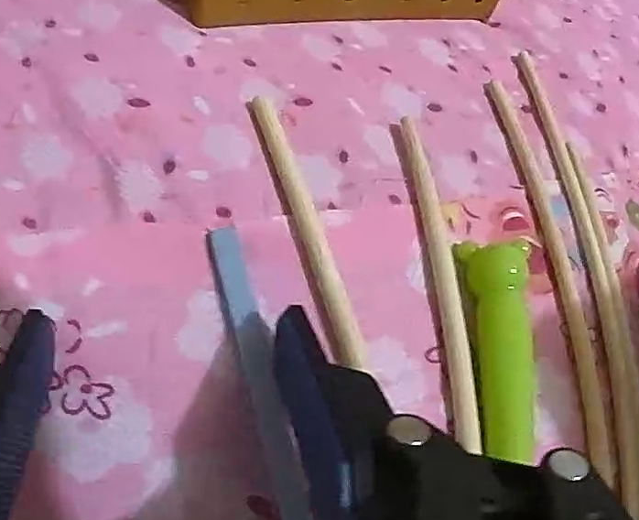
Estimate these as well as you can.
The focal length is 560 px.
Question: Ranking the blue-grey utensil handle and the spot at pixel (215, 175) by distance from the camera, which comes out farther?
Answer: the spot at pixel (215, 175)

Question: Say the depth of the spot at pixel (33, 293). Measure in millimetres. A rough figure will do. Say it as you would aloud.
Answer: one hundred twenty millimetres

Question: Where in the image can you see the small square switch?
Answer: no small square switch in view

